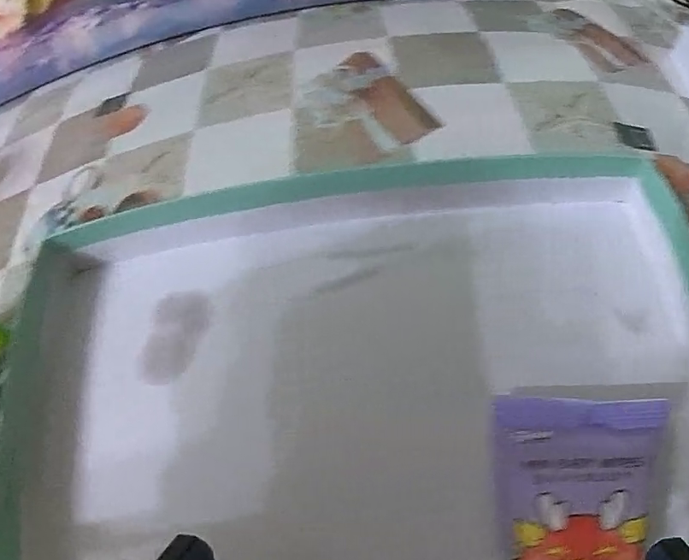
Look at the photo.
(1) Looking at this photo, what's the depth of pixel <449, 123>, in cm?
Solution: 28.1 cm
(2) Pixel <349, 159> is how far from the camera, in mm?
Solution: 273 mm
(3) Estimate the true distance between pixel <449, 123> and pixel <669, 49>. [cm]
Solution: 21.6 cm
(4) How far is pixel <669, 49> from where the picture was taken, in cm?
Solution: 32.5 cm
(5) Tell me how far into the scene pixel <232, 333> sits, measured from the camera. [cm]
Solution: 22.2 cm
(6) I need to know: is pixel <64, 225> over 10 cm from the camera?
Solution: yes
